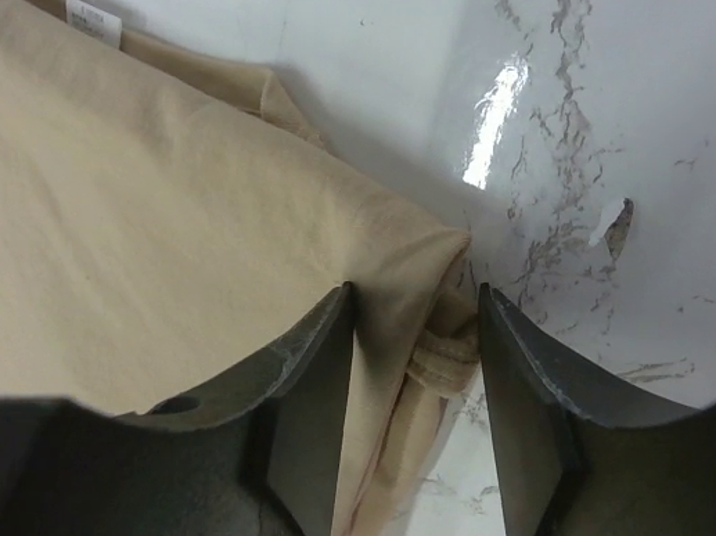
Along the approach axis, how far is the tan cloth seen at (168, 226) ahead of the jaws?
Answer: 0.038 m.
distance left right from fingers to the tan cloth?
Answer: Left by 0.084 m.
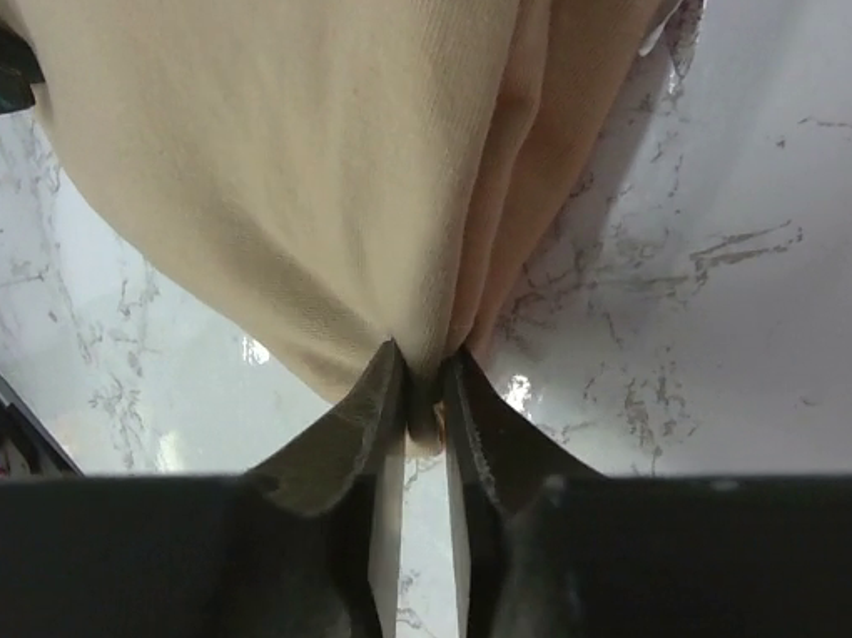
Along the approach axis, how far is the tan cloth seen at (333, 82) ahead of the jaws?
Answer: 0.041 m.
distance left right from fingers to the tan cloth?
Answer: Left by 0.019 m.
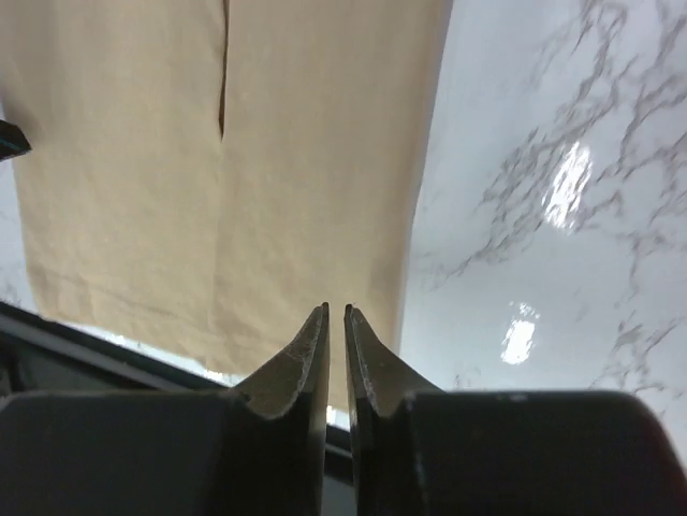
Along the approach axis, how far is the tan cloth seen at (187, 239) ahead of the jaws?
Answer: 0.067 m.
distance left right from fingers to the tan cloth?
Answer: Left by 0.077 m.
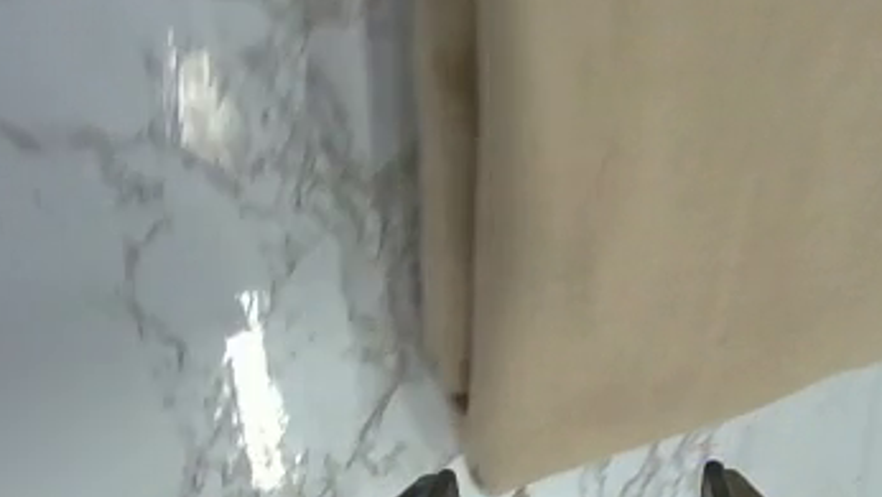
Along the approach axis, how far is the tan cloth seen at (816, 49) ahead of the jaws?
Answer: 0.087 m.
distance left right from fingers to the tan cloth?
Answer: Right by 0.046 m.
